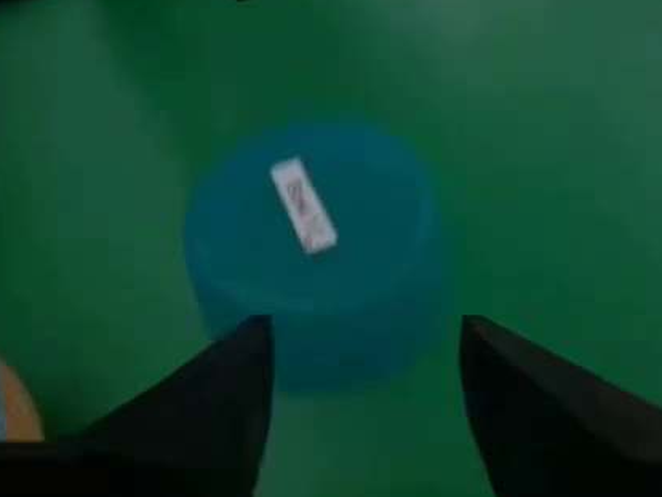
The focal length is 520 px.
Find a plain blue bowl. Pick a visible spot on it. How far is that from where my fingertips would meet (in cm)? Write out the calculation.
Where the fingertips would meet: pixel (366, 335), depth ≈ 10.9 cm
Plain blue bowl: pixel (354, 299), depth ≈ 17.3 cm
Forward = object depth - fingertip depth = 17.3 - 10.9 = 6.4 cm
Right of the fingertips ≈ 0.2 cm
Down from the fingertips ≈ -0.1 cm
Distance = √(forward² + right² + down²) = √(6.4² + 0.2² + (-0.1)²) = 6.4 cm
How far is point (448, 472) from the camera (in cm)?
17.7
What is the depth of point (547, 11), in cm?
31.0
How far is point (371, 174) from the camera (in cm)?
20.1
